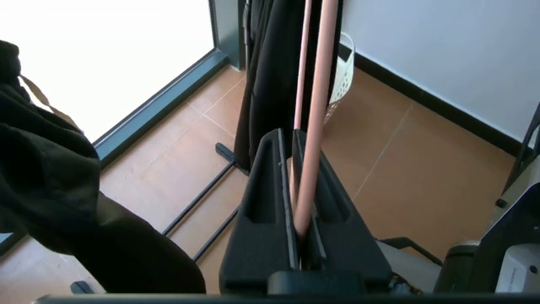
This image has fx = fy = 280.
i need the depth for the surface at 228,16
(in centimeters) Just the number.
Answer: 127
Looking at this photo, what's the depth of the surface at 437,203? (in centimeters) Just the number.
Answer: 123
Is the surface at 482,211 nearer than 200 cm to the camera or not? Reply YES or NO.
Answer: YES.
